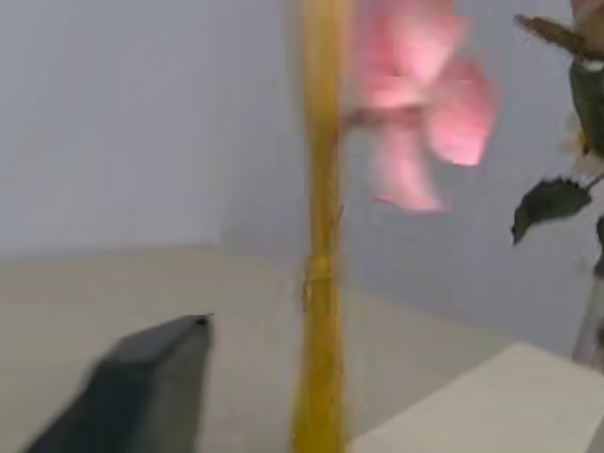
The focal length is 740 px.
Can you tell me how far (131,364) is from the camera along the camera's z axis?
80 mm

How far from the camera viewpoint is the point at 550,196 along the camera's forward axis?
194 millimetres

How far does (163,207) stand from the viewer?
2.768 ft

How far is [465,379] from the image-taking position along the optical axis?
60.1 centimetres

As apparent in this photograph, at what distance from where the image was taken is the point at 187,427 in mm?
88
